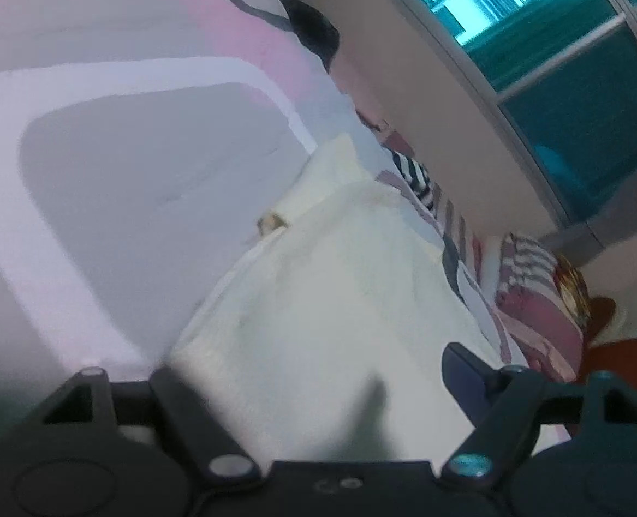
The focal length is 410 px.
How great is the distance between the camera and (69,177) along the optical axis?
119 mm

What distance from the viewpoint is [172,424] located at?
0.075 meters

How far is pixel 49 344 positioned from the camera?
3.55 inches

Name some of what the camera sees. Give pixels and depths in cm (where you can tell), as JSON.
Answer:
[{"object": "window", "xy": [570, 47]}, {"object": "striped pillow", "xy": [537, 287], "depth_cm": 134.0}, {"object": "bedspread", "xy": [106, 64], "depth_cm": 15.5}, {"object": "striped garment", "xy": [415, 173]}, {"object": "cream cloth", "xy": [319, 276], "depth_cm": 18.5}]

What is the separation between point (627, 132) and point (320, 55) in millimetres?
1701

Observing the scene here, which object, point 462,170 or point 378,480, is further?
point 462,170

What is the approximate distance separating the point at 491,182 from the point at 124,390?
194.0 centimetres

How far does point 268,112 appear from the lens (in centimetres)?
25.9

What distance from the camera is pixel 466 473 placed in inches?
2.21

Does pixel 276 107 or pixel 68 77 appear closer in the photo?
pixel 68 77

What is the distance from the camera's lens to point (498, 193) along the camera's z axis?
5.867 feet

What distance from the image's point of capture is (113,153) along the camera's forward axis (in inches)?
5.51

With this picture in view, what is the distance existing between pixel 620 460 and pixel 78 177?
0.168 meters

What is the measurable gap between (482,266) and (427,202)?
85.6 cm

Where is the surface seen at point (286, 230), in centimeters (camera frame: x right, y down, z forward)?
(-1.5, -1.3, 18.9)

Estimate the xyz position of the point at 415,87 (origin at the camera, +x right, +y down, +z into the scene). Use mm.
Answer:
(431, -784, 1692)

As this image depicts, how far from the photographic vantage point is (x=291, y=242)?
0.182 m

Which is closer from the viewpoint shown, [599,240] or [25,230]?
[25,230]
